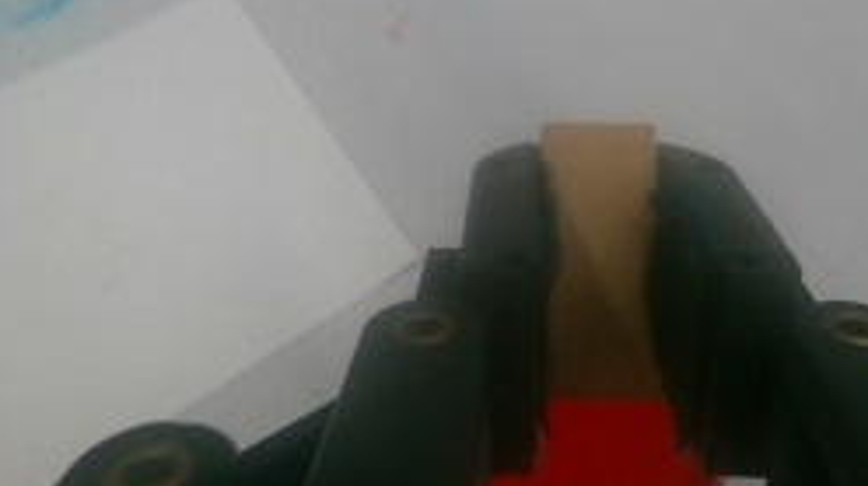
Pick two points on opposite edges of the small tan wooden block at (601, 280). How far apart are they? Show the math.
Actual span ~ 3.6 cm
Opposite edges: (599, 126), (603, 396)
Span in the image = sqrt((603 - 599)**2 + (396 - 126)**2) = 270 px
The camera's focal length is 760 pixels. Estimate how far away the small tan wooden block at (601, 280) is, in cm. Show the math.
Distance = focal length * actual span / span in the image = 760 * 3.6 / 270 = 10.1 cm
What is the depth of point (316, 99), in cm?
22.1
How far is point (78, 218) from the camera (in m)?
0.197
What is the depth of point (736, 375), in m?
0.078
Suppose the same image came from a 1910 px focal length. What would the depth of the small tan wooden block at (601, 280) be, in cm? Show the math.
Distance = focal length * actual span / span in the image = 1910 * 3.6 / 270 = 25.5 cm
